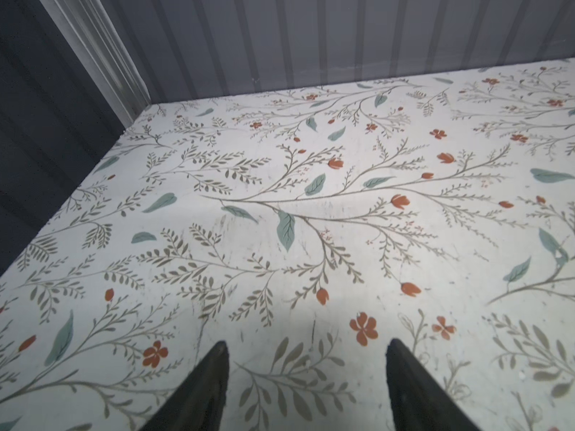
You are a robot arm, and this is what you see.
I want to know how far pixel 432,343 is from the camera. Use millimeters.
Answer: 131 mm
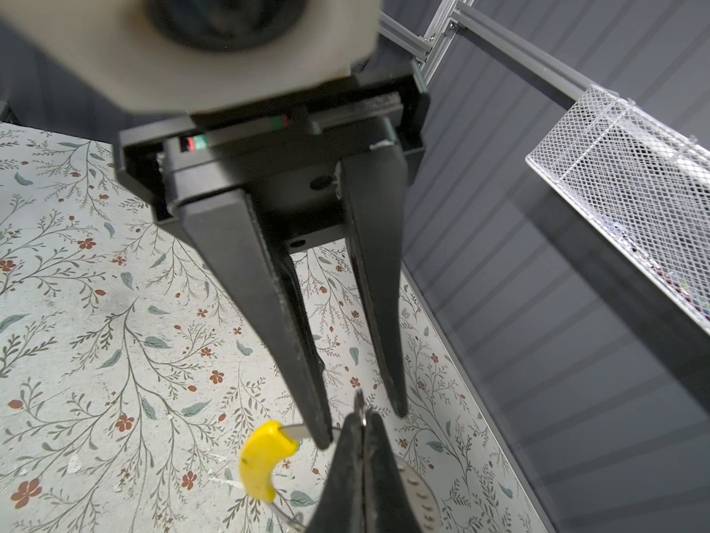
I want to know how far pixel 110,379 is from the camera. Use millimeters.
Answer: 344 mm
